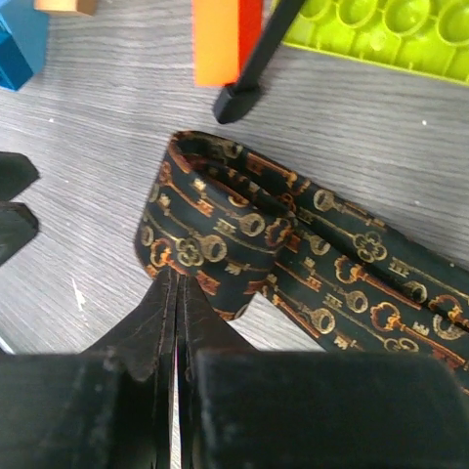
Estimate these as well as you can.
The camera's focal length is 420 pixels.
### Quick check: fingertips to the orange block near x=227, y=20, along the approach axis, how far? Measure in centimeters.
8.9 centimeters

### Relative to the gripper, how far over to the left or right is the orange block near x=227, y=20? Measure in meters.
0.019 meters to the right

